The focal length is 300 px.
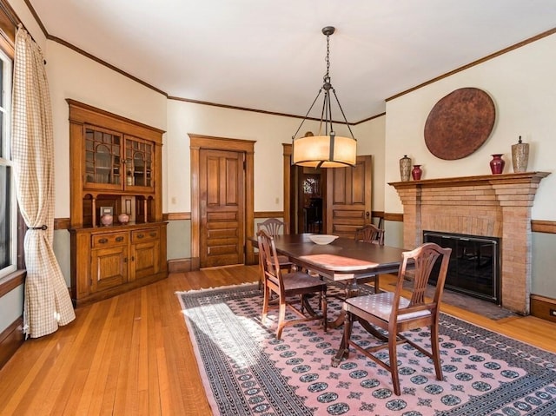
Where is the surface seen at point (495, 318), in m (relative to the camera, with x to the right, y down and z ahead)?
(2.19, 1.11, 3.02)

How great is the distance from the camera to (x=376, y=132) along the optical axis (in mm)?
5703

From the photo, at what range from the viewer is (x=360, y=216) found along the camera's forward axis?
5648mm

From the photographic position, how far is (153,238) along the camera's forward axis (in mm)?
4328

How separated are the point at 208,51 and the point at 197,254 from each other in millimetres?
3136

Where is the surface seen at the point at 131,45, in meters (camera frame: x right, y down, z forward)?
(-1.59, -1.76, 3.25)

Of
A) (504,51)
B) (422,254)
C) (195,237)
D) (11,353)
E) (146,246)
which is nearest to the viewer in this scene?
(422,254)

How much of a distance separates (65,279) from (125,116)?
2121 mm

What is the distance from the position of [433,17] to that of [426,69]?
1.17m

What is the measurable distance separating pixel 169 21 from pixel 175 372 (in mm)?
2968

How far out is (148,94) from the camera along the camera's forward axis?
14.3 feet

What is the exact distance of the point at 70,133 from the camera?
10.8 feet

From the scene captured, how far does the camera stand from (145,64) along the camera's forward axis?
146 inches

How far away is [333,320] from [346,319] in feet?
2.57

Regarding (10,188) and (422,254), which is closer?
(422,254)

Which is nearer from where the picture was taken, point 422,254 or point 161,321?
point 422,254

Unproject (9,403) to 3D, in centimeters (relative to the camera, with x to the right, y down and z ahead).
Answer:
(-156, 114, 174)

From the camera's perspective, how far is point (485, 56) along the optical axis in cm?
346

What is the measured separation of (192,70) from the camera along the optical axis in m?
3.88

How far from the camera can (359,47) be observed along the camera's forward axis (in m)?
3.27

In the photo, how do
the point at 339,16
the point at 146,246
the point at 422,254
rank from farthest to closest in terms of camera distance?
the point at 146,246, the point at 339,16, the point at 422,254

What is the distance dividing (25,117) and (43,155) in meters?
0.34

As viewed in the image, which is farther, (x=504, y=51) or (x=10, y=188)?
(x=504, y=51)
